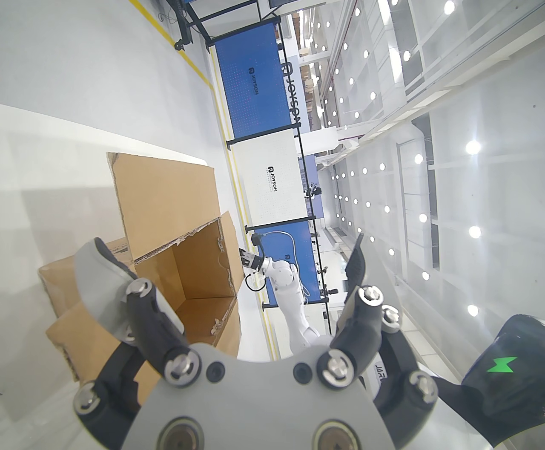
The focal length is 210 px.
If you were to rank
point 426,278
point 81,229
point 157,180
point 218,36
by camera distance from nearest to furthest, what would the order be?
point 157,180 → point 81,229 → point 218,36 → point 426,278

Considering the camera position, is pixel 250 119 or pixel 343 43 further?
pixel 343 43

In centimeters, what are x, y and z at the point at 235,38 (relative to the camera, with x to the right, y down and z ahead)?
(-37.0, -280.3, 286.5)

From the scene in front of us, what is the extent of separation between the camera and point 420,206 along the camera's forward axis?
15.149 feet

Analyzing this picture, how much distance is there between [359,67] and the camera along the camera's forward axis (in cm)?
524.5

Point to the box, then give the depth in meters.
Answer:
(165,201), 0.286 meters

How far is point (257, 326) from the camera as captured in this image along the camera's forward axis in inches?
130.22

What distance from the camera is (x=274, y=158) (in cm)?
309.0

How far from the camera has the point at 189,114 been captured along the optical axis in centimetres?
212.9

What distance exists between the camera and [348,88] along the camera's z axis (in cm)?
611.6

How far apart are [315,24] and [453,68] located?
488.2 cm

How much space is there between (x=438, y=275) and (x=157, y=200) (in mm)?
5955

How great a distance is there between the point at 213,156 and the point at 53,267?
258.3 centimetres

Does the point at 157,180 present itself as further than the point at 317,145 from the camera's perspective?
No

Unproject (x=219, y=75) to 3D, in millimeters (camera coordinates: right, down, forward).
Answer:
(-625, -2319, 2997)

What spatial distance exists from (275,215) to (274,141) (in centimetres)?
112.7

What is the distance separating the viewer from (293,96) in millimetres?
2865

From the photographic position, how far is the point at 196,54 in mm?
2530
